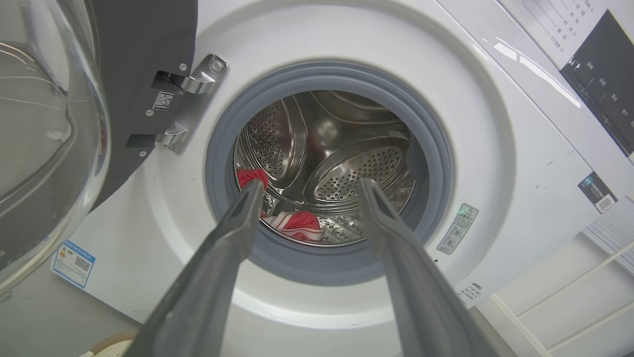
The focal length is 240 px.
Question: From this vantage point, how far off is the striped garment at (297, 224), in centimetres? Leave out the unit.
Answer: 54.7

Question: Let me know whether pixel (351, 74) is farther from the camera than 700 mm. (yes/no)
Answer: No

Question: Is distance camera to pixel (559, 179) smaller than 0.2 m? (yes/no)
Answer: No

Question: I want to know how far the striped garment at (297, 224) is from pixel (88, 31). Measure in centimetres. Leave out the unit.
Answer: 45.7

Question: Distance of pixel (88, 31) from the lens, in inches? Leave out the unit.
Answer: 6.3

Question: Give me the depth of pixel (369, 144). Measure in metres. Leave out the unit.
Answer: 0.712

